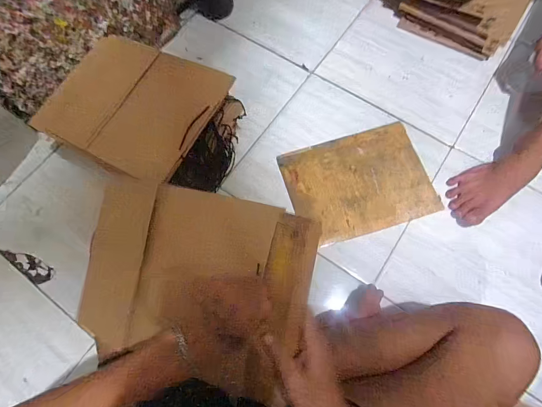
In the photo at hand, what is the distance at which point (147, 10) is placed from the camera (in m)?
0.740

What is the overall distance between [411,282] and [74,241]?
754 mm

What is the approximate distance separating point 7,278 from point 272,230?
2.164ft

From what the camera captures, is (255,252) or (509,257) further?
(509,257)

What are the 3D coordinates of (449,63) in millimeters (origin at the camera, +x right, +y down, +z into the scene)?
(497, -388, 828)

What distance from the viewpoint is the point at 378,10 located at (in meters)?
0.905

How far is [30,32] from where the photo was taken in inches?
22.19

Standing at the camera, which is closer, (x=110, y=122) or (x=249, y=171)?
(x=110, y=122)

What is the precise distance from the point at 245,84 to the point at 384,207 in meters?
0.472

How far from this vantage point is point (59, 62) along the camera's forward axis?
641 mm

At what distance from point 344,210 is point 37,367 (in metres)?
0.704

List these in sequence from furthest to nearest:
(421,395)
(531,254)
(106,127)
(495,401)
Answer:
1. (531,254)
2. (106,127)
3. (421,395)
4. (495,401)

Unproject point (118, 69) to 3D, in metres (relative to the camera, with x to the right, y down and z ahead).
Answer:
(-0.322, -0.282, 0.627)

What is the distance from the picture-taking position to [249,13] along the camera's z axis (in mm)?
1121

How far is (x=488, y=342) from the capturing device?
1.310 ft

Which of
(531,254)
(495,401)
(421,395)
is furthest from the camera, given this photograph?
(531,254)

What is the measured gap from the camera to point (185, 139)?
51.4 cm

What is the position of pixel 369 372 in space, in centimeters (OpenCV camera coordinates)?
(14.6, 25.0, 44.1)

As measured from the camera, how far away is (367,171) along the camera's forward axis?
0.696 m

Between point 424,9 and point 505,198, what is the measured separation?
57.6cm

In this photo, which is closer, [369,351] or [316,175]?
[369,351]

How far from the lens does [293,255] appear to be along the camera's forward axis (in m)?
0.370

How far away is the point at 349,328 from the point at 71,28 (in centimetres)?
78.9
